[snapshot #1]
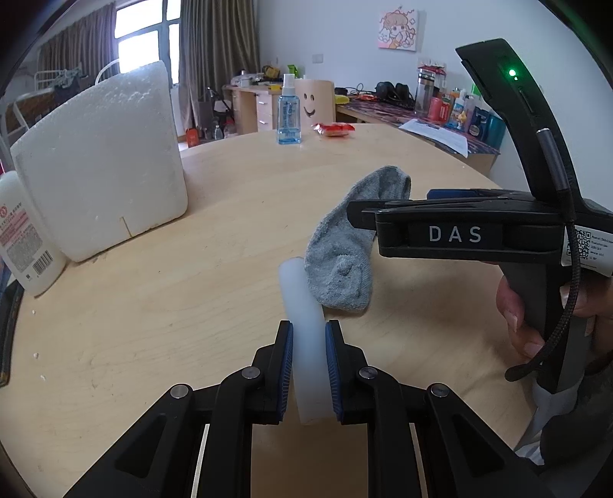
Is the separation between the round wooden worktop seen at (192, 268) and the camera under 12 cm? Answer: no
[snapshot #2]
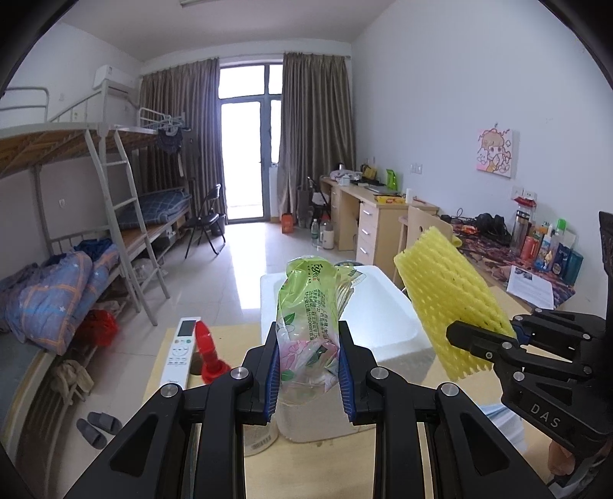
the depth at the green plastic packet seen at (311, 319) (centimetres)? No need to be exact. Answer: Approximately 11 cm.
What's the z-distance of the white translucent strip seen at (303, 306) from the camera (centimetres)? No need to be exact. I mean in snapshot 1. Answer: It's roughly 14 cm from the lens.
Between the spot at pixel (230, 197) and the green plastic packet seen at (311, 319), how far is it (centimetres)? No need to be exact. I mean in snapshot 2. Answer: About 375 cm apart.
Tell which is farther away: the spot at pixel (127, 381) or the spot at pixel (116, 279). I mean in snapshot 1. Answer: That would be the spot at pixel (116, 279).
